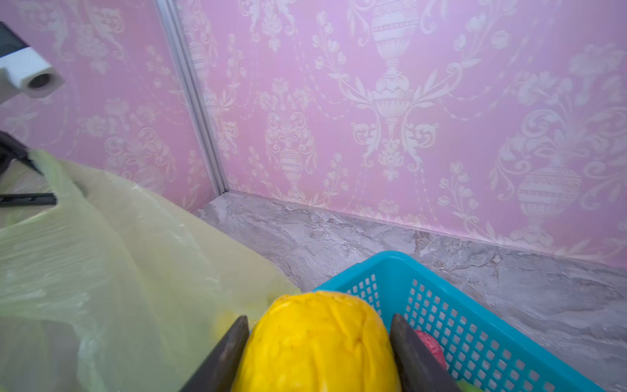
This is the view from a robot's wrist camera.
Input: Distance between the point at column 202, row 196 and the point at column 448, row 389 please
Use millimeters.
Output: About 881 millimeters
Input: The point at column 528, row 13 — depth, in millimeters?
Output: About 334 millimeters
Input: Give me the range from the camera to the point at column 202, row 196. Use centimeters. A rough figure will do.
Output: About 83 centimeters
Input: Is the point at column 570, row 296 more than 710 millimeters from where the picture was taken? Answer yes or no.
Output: No
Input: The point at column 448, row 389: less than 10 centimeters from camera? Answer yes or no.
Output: Yes
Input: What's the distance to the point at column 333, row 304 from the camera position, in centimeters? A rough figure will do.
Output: About 8 centimeters
